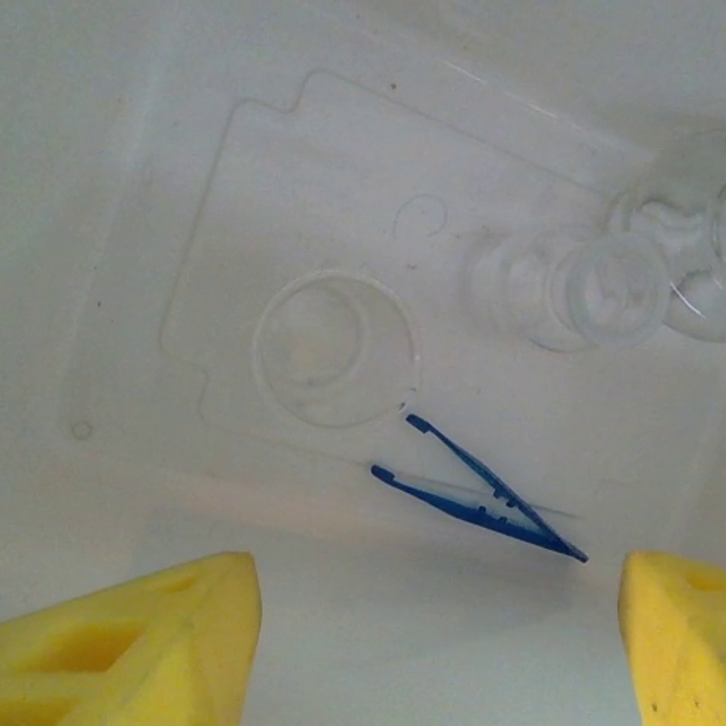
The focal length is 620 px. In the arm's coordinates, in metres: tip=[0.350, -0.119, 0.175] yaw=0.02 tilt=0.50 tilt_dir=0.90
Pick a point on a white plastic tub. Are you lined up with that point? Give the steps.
White plastic tub: at (131, 117)
Going straight down, the gripper lands at: (306, 415)
Error right in the picture ≈ -0.057 m
Error up in the picture ≈ 0.106 m
Picture right, in the arm's axes = (cos(yaw), sin(yaw)) = (cos(0.02), sin(0.02)) = (1.000, 0.020)
Picture up, in the arm's axes = (-sin(yaw), cos(yaw)) = (-0.020, 1.000)
Move = error right * picture right + error up * picture up = -0.057 * (1.000, 0.020) + 0.106 * (-0.020, 1.000) = (-0.059, 0.105) m
Target = tip + move = (0.350, -0.119) + (-0.059, 0.105) = (0.291, -0.014) m
Length of the move = sqrt((-0.059)^2 + 0.105^2) = 0.120 m
Lined up (within 0.02 m)? 0.120 >= 0.02, so no
